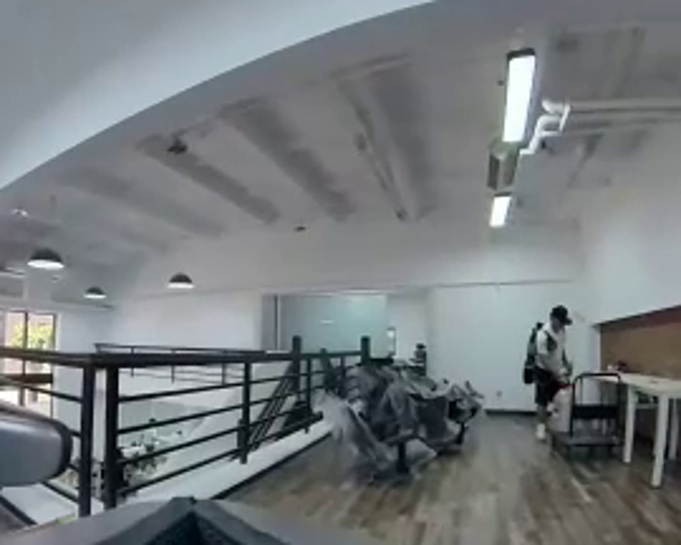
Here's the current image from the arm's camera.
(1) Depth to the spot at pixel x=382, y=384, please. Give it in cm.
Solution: Its depth is about 485.5 centimeters.
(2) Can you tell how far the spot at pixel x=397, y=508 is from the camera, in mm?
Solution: Somewhere near 2398 millimeters.
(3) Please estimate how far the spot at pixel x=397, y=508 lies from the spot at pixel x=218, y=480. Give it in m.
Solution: They're about 1.260 meters apart.
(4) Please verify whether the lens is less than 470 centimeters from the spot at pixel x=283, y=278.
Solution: no
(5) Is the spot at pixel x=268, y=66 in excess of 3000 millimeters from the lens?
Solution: no
